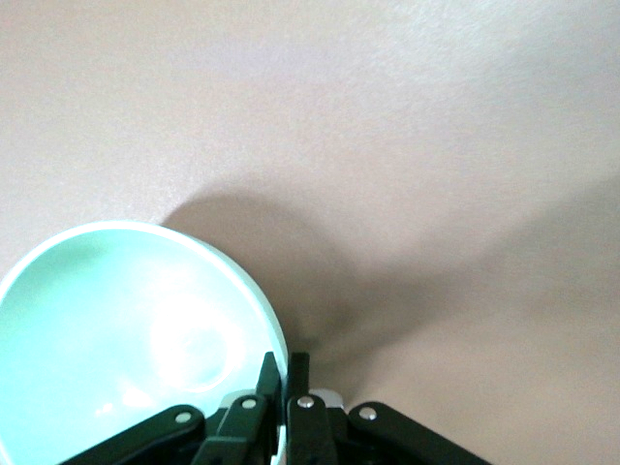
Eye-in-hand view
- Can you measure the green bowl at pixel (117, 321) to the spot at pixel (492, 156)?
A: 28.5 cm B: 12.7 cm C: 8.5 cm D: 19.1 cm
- D: 19.1 cm
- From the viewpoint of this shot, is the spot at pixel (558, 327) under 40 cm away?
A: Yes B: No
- A: Yes
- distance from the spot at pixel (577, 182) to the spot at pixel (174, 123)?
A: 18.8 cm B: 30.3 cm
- A: 18.8 cm
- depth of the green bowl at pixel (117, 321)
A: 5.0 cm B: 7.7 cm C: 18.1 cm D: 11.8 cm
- C: 18.1 cm
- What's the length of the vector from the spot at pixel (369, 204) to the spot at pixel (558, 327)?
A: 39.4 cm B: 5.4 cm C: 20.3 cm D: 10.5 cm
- D: 10.5 cm
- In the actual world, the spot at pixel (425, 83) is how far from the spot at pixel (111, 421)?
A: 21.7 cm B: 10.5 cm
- A: 21.7 cm
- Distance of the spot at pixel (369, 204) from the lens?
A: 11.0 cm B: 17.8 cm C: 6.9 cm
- B: 17.8 cm
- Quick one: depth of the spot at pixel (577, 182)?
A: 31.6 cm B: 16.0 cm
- B: 16.0 cm
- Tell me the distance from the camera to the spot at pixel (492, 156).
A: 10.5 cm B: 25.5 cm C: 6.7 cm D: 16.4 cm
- D: 16.4 cm
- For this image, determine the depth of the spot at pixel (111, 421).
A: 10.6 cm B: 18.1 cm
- B: 18.1 cm
